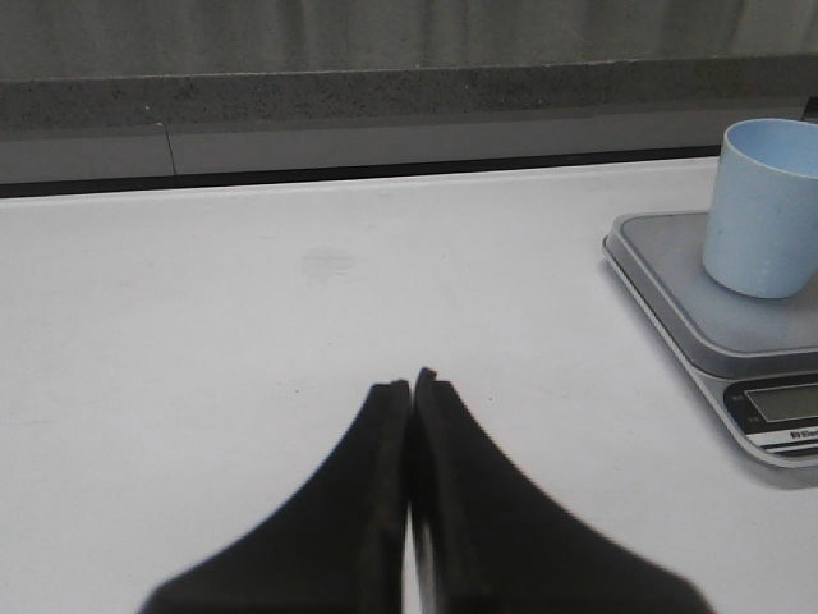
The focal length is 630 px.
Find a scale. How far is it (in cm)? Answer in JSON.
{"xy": [748, 351], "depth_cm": 33.0}
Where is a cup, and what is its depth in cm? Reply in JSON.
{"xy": [762, 220], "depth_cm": 33.1}
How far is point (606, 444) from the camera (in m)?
0.322
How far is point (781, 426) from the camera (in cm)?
31.0
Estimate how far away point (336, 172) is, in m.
0.576
